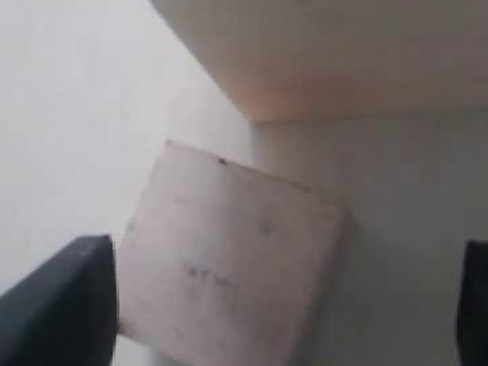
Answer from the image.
Operator: How far away from the viewer does the medium pale bare-wood cube at (227,252) sit? [centimetres] Reply in plain English.
Robot: Along the camera's viewing axis, the medium pale bare-wood cube at (227,252) is 12.6 centimeters out.
Operator: For my lab report, what is the width of the medium pale bare-wood cube at (227,252)? [centimetres] Reply in plain English.
Robot: The medium pale bare-wood cube at (227,252) measures 4.0 centimeters across.
